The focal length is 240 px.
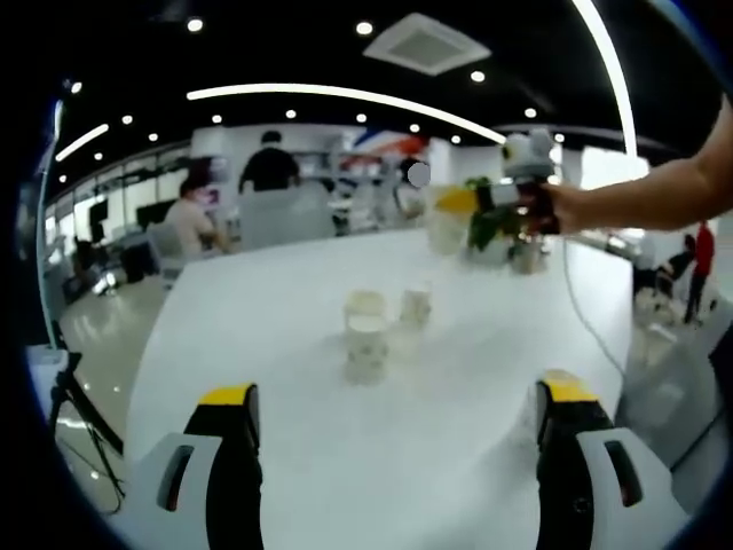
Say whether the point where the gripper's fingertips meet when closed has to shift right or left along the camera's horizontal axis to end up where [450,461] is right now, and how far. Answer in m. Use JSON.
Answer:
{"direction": "right", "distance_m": 0.068}

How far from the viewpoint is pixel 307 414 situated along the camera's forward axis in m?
0.261

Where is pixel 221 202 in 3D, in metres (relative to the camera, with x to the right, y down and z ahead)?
(-2.051, -0.968, 2.335)

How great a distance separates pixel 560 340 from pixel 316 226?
1.103m

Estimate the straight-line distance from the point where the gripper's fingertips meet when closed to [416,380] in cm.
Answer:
22.8

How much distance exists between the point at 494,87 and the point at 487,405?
14.588 feet

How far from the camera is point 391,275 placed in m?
0.720

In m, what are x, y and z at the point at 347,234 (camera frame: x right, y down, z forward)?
(-0.497, -0.554, 2.786)

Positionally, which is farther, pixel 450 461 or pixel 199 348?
pixel 199 348

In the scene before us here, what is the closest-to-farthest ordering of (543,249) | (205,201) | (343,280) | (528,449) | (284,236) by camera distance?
(528,449)
(343,280)
(543,249)
(284,236)
(205,201)

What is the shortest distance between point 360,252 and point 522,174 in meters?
0.732

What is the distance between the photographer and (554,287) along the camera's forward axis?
0.677 m

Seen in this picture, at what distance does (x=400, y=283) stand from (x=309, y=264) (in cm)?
33.1

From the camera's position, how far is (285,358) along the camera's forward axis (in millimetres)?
356

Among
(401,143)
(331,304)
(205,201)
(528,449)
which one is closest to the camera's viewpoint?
(528,449)

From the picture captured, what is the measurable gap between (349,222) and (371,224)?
256 millimetres

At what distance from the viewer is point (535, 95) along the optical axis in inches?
100.61

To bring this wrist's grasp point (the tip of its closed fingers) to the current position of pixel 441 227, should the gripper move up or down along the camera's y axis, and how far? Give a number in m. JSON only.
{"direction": "up", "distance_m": 0.118}

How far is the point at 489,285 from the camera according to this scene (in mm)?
665

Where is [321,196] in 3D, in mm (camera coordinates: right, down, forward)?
(-344, -426, 1135)

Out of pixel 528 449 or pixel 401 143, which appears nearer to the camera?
pixel 528 449

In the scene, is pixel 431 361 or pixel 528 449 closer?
pixel 528 449

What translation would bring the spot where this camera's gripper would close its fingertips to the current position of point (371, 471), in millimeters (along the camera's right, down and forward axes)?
(-17, 145, 72)

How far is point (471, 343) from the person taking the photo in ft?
1.363

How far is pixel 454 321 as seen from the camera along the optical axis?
48.5 centimetres

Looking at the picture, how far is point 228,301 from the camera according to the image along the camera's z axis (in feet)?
1.693

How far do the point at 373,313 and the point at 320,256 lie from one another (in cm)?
58.7
